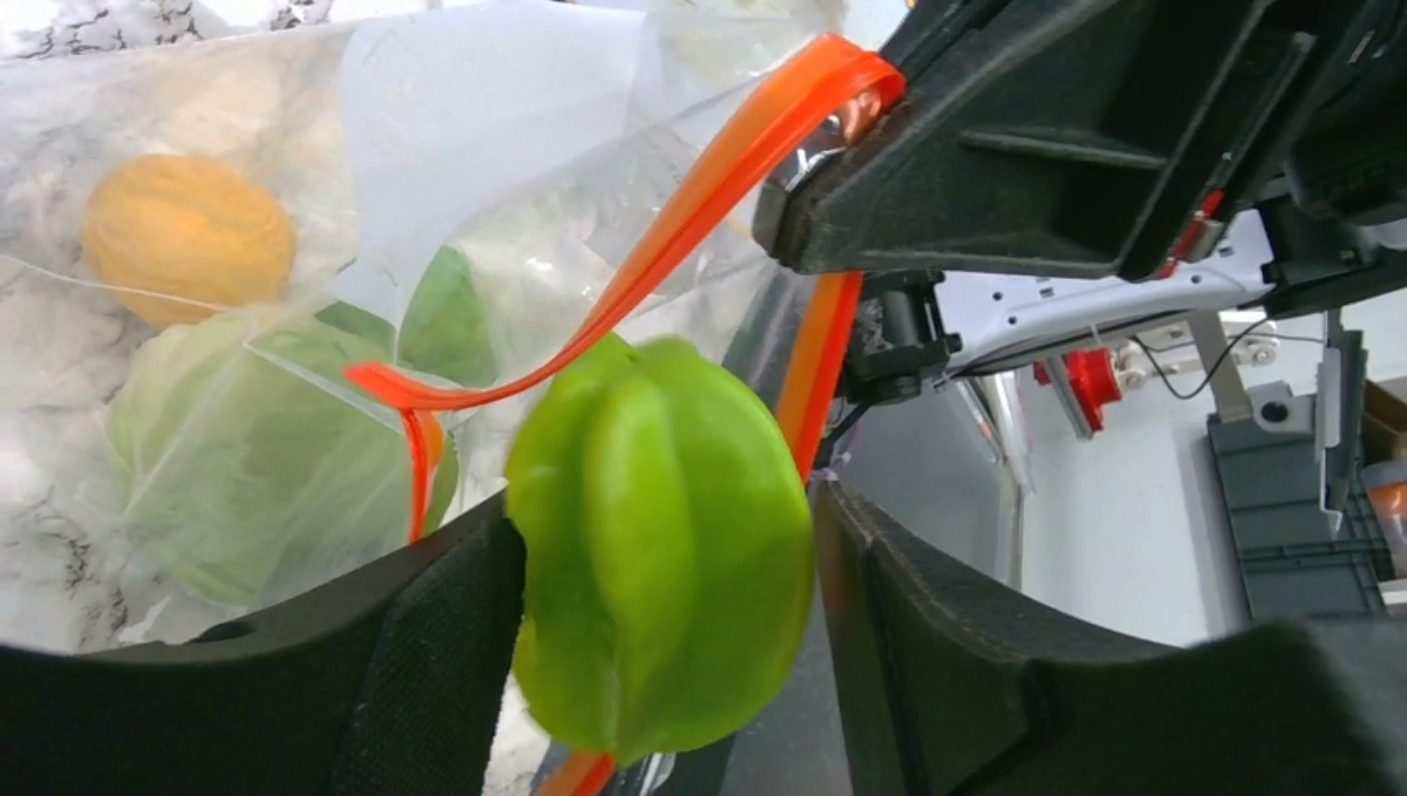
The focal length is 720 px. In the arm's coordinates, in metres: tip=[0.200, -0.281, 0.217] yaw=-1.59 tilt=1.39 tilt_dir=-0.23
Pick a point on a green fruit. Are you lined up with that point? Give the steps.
Green fruit: at (657, 496)
Where the gripper would land, going straight down: (674, 496)
Gap right in the image ≈ -0.022 m
Gap up in the image ≈ -0.008 m
Image right, in the arm's axes = (cos(yaw), sin(yaw)) = (cos(-1.59), sin(-1.59)) = (-0.019, -1.000)
Image up, in the arm's axes = (-sin(yaw), cos(yaw)) = (1.000, -0.019)
Move = gap right × image right + gap up × image up = -0.022 × (-0.019, -1.000) + (-0.008) × (1.000, -0.019) = (-0.008, 0.022) m
New position = tip + move = (0.200, -0.281) + (-0.008, 0.022) = (0.192, -0.259) m
Distance to move = √((-0.008)² + 0.022²) = 0.023 m
Lined up (within 0.02 m)? 0.023 ≥ 0.02, so no
